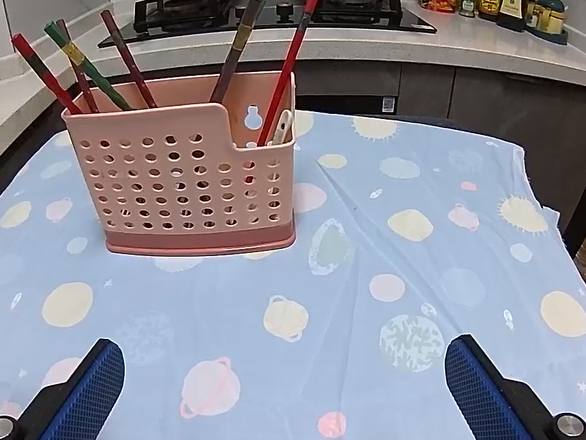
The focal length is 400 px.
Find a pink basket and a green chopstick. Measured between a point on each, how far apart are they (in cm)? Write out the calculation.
Pink basket: at (170, 181), depth ≈ 31.0 cm
Green chopstick: at (74, 53), depth ≈ 22.6 cm
Offset across the image ≈ 9.8 cm
Depth offset = 31.0 − 22.6 = 8.4 cm
Total distance = √(offset across the image² + depth offset²) = √(9.8² + 8.4²) = 12.9 cm
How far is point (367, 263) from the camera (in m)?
0.347
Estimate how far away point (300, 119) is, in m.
0.520
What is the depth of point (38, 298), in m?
0.317
